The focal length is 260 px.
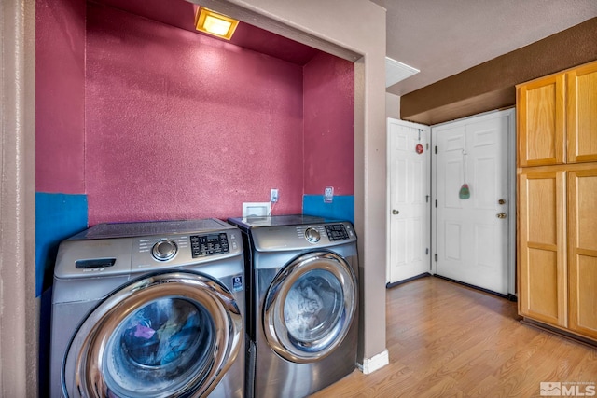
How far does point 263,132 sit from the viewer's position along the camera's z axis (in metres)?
2.08

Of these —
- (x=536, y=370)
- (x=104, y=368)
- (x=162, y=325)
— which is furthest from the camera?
(x=536, y=370)

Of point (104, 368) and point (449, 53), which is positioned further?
point (449, 53)

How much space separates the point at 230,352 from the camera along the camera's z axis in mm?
1137

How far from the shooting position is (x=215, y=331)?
1104mm

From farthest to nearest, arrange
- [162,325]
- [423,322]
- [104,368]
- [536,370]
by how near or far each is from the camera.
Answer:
[423,322], [536,370], [162,325], [104,368]

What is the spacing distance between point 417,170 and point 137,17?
316cm

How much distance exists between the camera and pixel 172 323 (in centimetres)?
110

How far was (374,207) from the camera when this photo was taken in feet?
5.33

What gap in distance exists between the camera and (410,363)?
5.59ft

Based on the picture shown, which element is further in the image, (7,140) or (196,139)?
(196,139)

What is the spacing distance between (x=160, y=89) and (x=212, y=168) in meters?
0.60

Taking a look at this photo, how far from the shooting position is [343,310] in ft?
4.83

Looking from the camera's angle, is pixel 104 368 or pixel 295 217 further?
pixel 295 217

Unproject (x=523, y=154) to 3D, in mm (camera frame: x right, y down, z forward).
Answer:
(1886, -375, 2156)

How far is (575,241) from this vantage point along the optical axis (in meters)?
1.89

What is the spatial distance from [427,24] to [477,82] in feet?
3.39

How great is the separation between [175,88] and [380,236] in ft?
5.55

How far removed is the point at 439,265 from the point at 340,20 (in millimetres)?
3153

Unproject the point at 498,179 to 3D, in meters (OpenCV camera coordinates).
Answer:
(2.20, -0.21, 2.83)

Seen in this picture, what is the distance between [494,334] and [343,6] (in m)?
2.60

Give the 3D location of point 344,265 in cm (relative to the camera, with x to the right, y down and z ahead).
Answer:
(26, 37, 145)

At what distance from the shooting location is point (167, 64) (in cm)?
173
